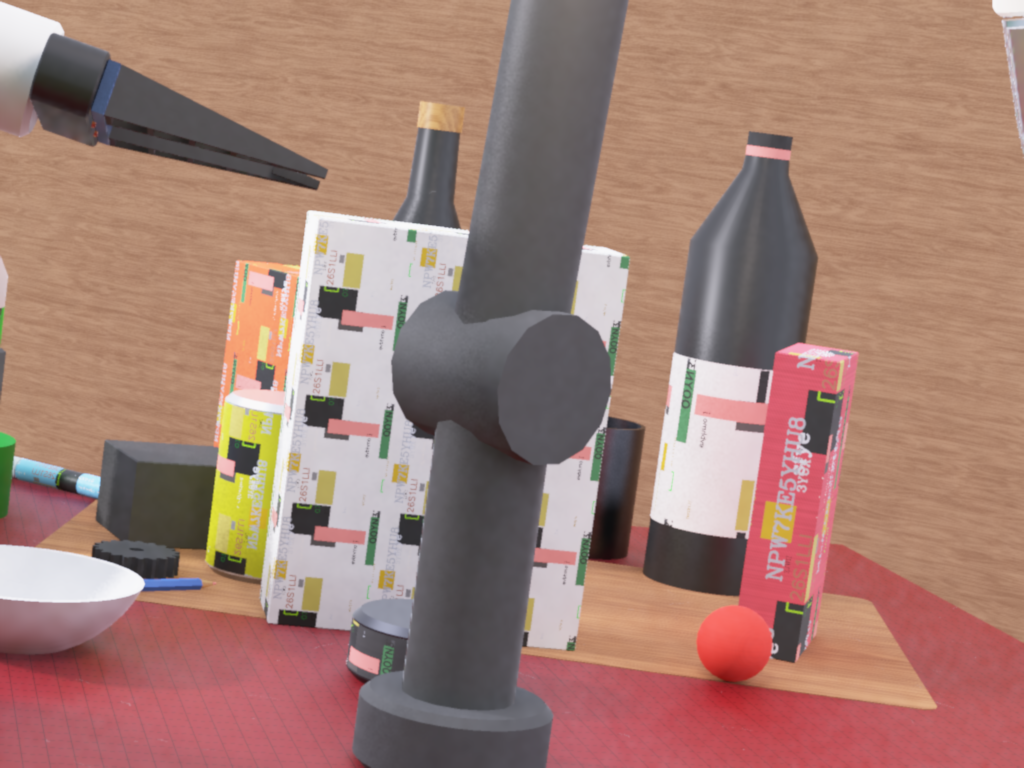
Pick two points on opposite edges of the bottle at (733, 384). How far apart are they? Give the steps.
Actual size ~ 31.1 cm
Edges: (704, 592), (770, 134)
Size in pixels = sqrt((770 - 704)**2 + (592 - 134)**2) = 463 px
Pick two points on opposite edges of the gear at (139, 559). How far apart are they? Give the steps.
Actual size ~ 5.1 cm
Edges: (92, 552), (178, 565)
Size in pixels = sqrt((178 - 92)**2 + (565 - 552)**2) = 87 px
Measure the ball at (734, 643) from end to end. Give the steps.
Actual size ~ 4.2 cm
Edges: (708, 670), (761, 617)
Size in pixels = sqrt((761 - 708)**2 + (670 - 617)**2) = 75 px
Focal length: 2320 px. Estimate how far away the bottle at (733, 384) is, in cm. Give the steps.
Distance = focal length * actual size / size in pixels = 2320 * 31.1 / 463 = 155.8 cm
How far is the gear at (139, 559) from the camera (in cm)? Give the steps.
Distance = focal length * actual size / size in pixels = 2320 * 5.1 / 87 = 136.0 cm
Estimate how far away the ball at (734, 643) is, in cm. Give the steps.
Distance = focal length * actual size / size in pixels = 2320 * 4.2 / 75 = 129.9 cm
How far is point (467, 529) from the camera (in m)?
1.025
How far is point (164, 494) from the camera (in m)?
1.462
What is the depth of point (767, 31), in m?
4.829
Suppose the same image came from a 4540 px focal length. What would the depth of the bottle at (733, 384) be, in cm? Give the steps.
Distance = focal length * actual size / size in pixels = 4540 * 31.1 / 463 = 305.0 cm
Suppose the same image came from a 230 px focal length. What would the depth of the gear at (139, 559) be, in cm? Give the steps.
Distance = focal length * actual size / size in pixels = 230 * 5.1 / 87 = 13.5 cm
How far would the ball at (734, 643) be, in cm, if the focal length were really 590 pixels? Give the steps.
Distance = focal length * actual size / size in pixels = 590 * 4.2 / 75 = 33.0 cm
